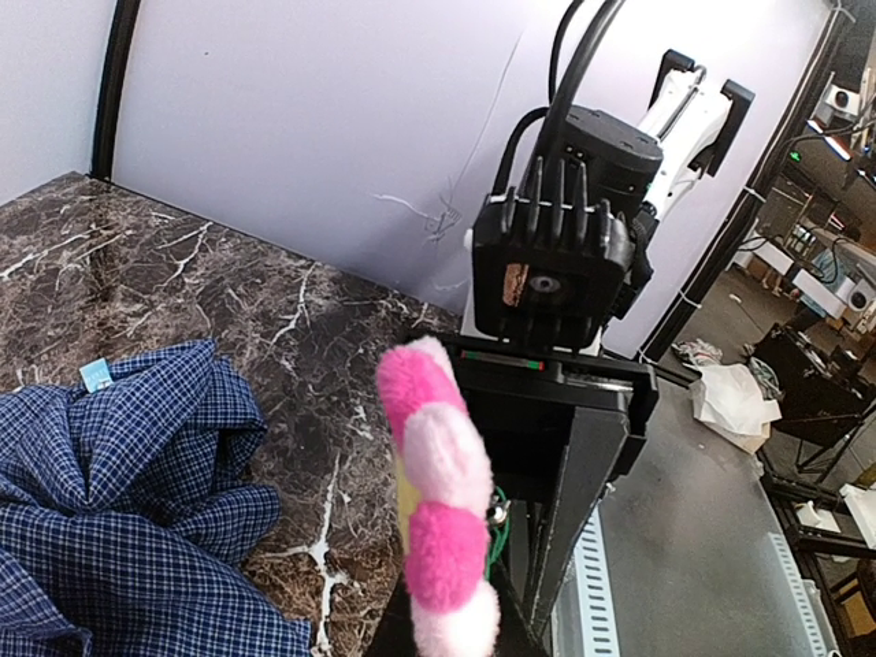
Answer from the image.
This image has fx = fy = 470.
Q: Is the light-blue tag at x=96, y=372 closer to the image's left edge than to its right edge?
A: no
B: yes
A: B
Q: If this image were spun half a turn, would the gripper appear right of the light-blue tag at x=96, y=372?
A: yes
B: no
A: B
